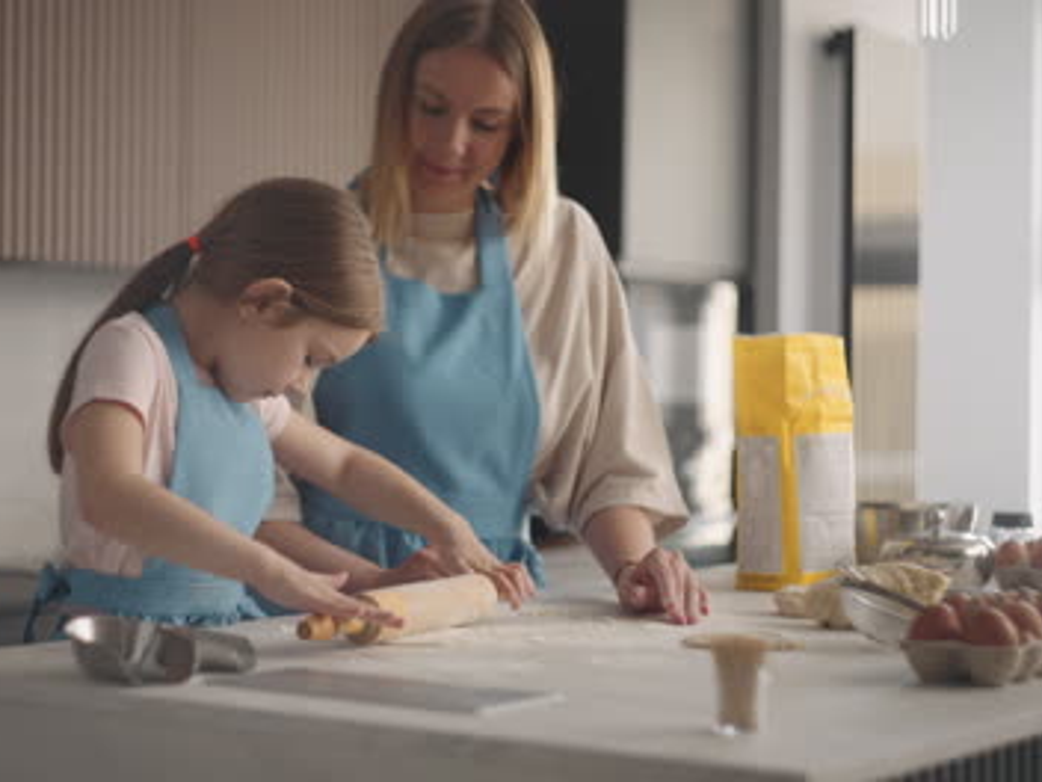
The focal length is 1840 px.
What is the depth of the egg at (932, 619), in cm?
130.0
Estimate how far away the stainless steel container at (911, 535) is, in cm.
219.7
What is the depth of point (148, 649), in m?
1.263
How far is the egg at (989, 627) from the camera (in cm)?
128.8
